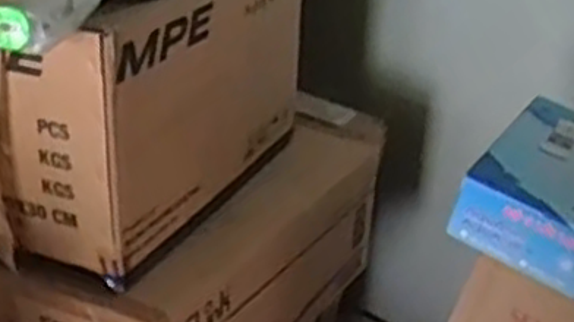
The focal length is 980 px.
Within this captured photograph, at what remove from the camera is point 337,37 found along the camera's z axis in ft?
6.384

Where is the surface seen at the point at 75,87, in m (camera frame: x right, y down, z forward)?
(-0.214, -0.075, 0.993)

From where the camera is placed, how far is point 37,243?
109.6cm

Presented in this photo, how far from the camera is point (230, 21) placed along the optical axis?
3.983 feet

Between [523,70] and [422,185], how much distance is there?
34.5 cm

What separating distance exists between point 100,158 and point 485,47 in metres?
0.876

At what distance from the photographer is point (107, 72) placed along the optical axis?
98.1 cm

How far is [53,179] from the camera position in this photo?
3.462 feet

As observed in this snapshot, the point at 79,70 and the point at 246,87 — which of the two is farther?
the point at 246,87

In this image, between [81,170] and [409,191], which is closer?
[81,170]

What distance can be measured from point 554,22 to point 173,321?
2.690 feet

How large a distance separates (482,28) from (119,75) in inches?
33.82

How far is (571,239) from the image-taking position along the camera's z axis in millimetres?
1060

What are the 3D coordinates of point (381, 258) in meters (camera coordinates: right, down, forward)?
(0.194, 0.199, 2.029)

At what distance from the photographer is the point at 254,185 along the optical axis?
1.332 metres

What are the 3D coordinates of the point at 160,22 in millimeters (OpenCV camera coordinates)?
(-138, -150, 1063)

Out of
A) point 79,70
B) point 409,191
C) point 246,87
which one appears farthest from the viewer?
point 409,191

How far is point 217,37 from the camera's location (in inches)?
47.13

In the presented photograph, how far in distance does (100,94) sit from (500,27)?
875 mm

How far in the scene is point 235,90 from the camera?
1274 mm

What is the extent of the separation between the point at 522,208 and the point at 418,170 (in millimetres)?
829

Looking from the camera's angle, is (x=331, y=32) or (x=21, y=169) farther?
(x=331, y=32)

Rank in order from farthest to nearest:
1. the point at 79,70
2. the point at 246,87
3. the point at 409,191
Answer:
the point at 409,191
the point at 246,87
the point at 79,70
